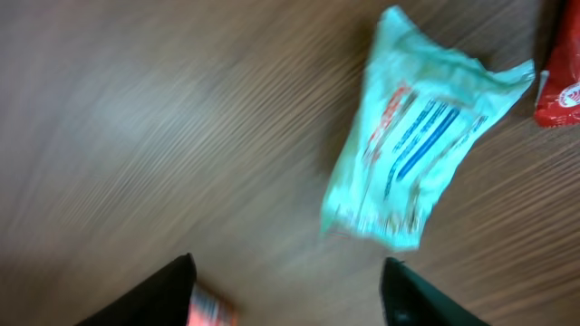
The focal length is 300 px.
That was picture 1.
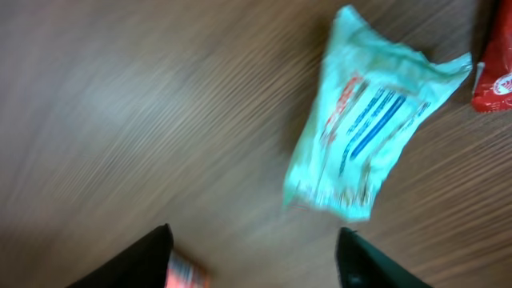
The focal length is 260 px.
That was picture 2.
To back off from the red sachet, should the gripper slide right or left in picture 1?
left

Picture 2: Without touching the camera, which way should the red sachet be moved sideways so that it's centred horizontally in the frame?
left

